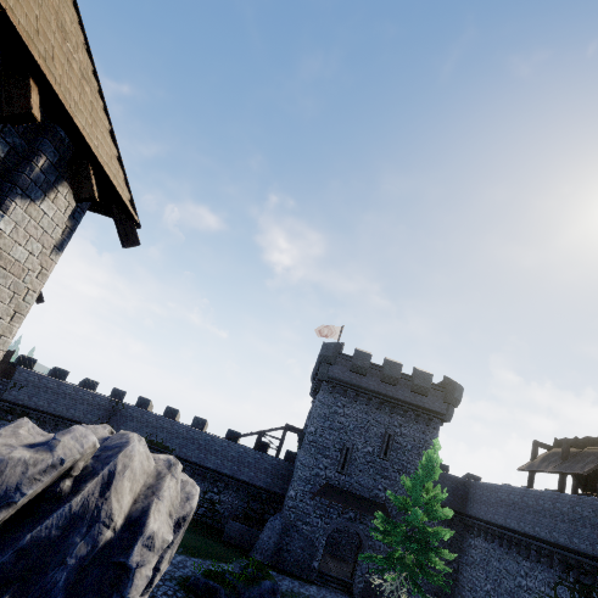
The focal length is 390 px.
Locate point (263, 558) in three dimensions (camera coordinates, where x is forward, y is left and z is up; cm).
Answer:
(2598, 250, -1819)

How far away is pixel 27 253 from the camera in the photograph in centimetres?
514

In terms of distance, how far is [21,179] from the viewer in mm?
4795

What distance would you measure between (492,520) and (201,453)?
22.4 meters

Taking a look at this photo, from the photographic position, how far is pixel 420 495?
68.2ft

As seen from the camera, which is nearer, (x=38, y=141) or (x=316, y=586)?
(x=38, y=141)

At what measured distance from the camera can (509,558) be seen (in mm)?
23839

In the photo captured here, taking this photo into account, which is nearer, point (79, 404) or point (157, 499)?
point (157, 499)

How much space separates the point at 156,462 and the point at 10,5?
307 inches

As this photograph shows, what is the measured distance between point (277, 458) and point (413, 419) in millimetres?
11740

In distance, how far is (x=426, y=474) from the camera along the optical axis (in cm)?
2217

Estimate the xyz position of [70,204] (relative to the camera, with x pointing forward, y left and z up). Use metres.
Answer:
(5.68, 3.36, 1.37)

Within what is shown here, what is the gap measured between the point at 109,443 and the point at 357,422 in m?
25.2

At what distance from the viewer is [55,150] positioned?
5158 millimetres

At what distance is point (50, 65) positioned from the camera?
4670mm

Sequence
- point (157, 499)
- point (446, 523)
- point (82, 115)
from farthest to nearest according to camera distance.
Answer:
point (446, 523) → point (157, 499) → point (82, 115)

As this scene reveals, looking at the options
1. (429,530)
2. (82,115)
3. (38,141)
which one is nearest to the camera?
(38,141)

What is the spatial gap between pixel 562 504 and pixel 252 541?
803 inches

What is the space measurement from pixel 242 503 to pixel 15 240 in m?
31.8

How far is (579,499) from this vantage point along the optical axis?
1967 cm

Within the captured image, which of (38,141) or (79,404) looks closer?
(38,141)

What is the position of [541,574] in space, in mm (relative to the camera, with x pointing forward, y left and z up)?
(20896, -13247, -15154)

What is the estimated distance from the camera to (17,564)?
215 inches
